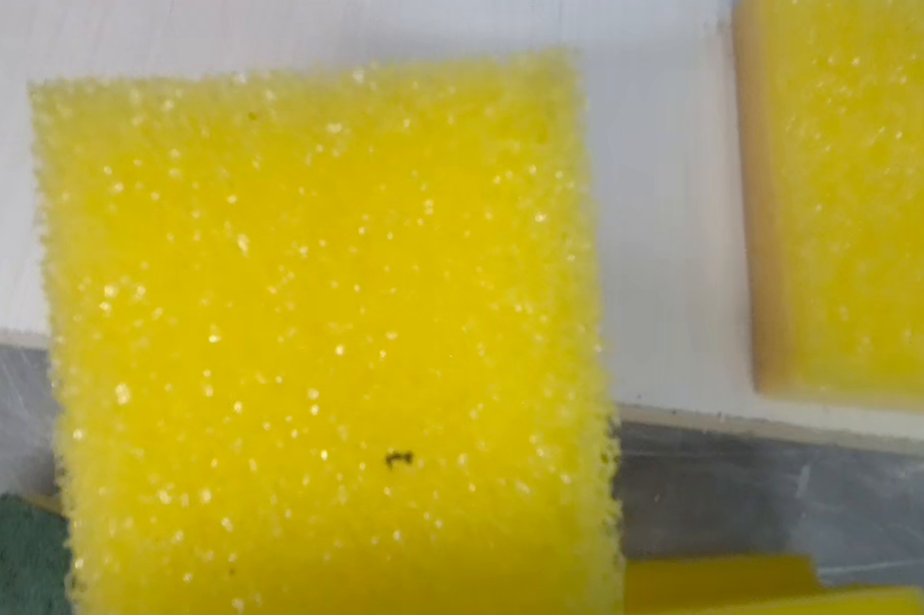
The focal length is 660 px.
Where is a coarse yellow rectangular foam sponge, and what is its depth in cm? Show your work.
Pixel: (333, 397)
Edges: (68, 509), (611, 470)
Size in the image = sqrt((611 - 68)^2 + (509 - 470)^2) = 544 px
True size: about 6.6 cm
Depth = focal length * true size / size in the image = 660 * 6.6 / 544 = 8.0 cm
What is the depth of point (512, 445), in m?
0.080
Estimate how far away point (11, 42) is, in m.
0.212
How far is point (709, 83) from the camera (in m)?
0.197
